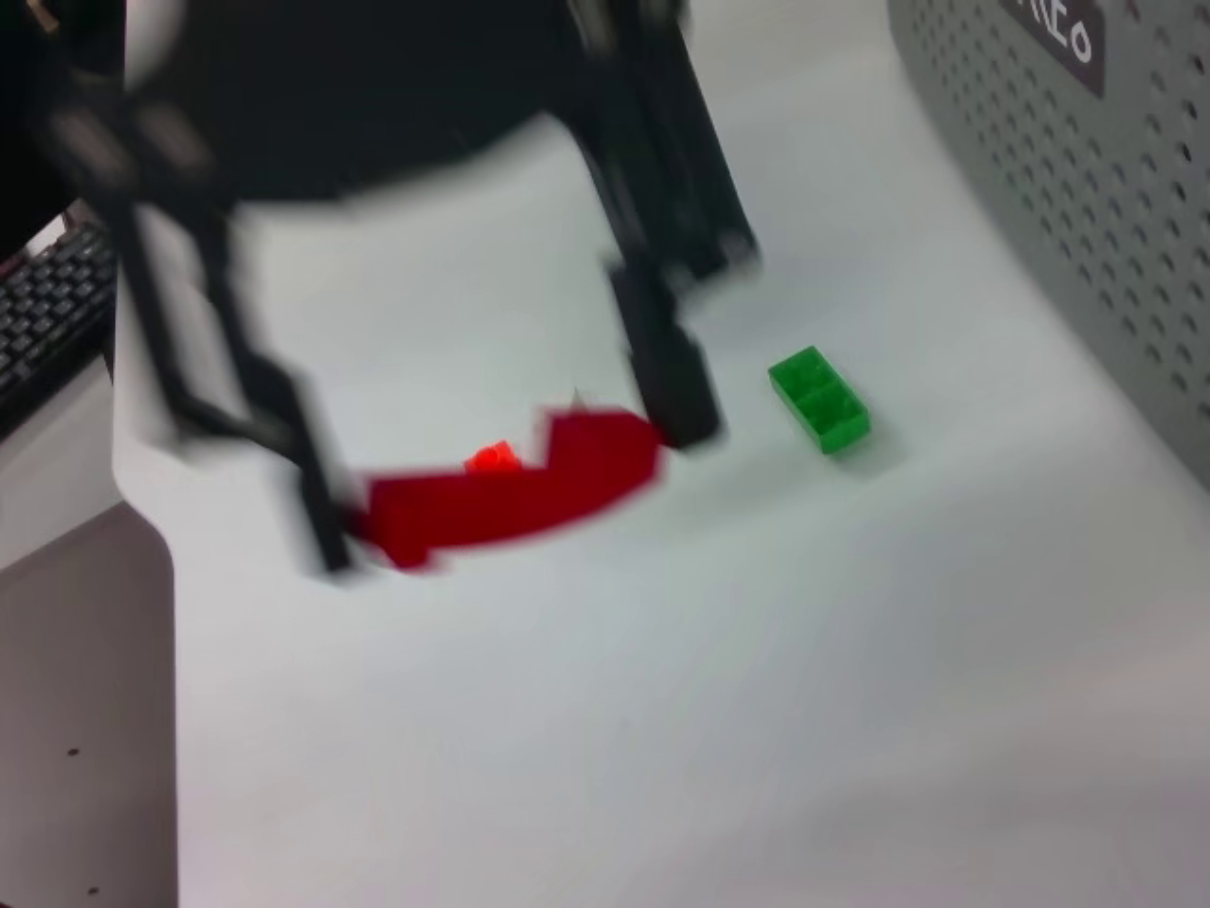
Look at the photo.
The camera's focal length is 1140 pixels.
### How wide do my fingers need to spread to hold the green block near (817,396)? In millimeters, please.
Approx. 16 millimetres

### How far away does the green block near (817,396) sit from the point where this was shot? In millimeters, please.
Approx. 327 millimetres

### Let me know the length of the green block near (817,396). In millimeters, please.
Approx. 32 millimetres

